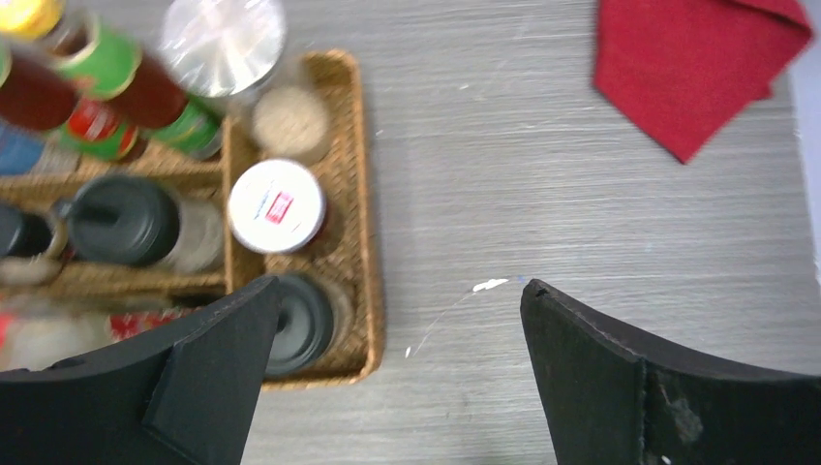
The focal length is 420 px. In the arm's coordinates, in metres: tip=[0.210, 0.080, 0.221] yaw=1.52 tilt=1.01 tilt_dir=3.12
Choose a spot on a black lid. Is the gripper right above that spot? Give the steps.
Black lid: at (303, 336)
Going straight down, the gripper lands at: (410, 292)
Gap right in the picture ≈ -0.061 m
Gap up in the picture ≈ -0.027 m
Picture right, in the arm's axes = (cos(yaw), sin(yaw)) = (cos(1.52), sin(1.52)) = (0.051, 0.999)
Picture up, in the arm's axes = (-sin(yaw), cos(yaw)) = (-0.999, 0.051)
Move = gap right * picture right + gap up * picture up = -0.061 * (0.051, 0.999) + (-0.027) * (-0.999, 0.051) = (0.024, -0.062) m
Target = tip + move = (0.210, 0.080) + (0.024, -0.062) = (0.234, 0.018) m
Distance to move = sqrt(0.024^2 + (-0.062)^2) = 0.066 m
Lined up (within 0.02 m)? 0.066 >= 0.02, so no
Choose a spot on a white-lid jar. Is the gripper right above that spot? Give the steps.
White-lid jar: at (278, 203)
Going straight down, the gripper lands at: (410, 292)
Gap right in the picture ≈ -0.084 m
Gap up in the picture ≈ 0.057 m
Picture right, in the arm's axes = (cos(yaw), sin(yaw)) = (cos(1.52), sin(1.52)) = (0.051, 0.999)
Picture up, in the arm's axes = (-sin(yaw), cos(yaw)) = (-0.999, 0.051)
Move = gap right * picture right + gap up * picture up = -0.084 * (0.051, 0.999) + 0.057 * (-0.999, 0.051) = (-0.061, -0.081) m
Target = tip + move = (0.210, 0.080) + (-0.061, -0.081) = (0.149, -0.001) m
Distance to move = sqrt((-0.061)^2 + (-0.081)^2) = 0.101 m
Lined up (within 0.02 m)? 0.101 >= 0.02, so no
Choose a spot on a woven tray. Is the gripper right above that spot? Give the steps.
Woven tray: at (200, 179)
Going straight down, the gripper lands at: (410, 292)
Gap right in the picture ≈ -0.170 m
Gap up in the picture ≈ 0.090 m
Picture right, in the arm's axes = (cos(yaw), sin(yaw)) = (cos(1.52), sin(1.52)) = (0.051, 0.999)
Picture up, in the arm's axes = (-sin(yaw), cos(yaw)) = (-0.999, 0.051)
Move = gap right * picture right + gap up * picture up = -0.170 * (0.051, 0.999) + 0.090 * (-0.999, 0.051) = (-0.099, -0.165) m
Target = tip + move = (0.210, 0.080) + (-0.099, -0.165) = (0.111, -0.085) m
Distance to move = sqrt((-0.099)^2 + (-0.165)^2) = 0.192 m
Lined up (within 0.02 m)? 0.192 >= 0.02, so no
